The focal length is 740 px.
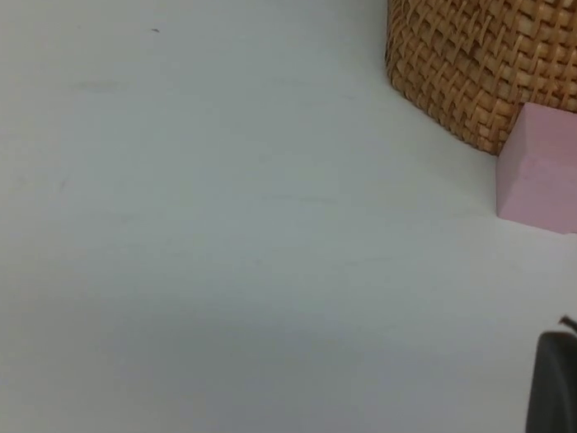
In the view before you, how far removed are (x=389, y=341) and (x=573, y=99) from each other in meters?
0.131

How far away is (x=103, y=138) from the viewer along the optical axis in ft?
0.988

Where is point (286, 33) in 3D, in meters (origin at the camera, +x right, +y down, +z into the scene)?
(-0.001, -0.094, 0.381)

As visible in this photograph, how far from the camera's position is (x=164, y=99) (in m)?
0.326

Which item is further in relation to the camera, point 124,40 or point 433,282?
point 124,40

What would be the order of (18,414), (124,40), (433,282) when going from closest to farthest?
(18,414)
(433,282)
(124,40)

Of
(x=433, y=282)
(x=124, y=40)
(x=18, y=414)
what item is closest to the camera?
(x=18, y=414)

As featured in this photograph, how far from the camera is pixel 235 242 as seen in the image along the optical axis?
10.77 inches

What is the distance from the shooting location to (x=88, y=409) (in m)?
0.220

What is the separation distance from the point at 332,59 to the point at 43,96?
0.458 ft

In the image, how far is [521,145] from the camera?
0.291 metres

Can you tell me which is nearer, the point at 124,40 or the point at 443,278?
the point at 443,278

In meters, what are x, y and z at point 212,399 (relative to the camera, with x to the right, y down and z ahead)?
(-0.023, 0.055, 0.228)

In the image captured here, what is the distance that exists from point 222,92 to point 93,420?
166 millimetres

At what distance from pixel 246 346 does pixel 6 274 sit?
0.082m

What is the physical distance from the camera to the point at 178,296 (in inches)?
9.94

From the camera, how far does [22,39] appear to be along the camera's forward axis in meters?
0.339

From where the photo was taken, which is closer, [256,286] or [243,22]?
[256,286]

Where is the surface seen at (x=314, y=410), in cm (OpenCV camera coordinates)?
(0.8, 6.0, 23.1)

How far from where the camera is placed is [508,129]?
315mm

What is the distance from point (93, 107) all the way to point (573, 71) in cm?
19.6

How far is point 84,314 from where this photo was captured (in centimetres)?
24.2

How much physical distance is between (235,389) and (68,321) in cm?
5.7
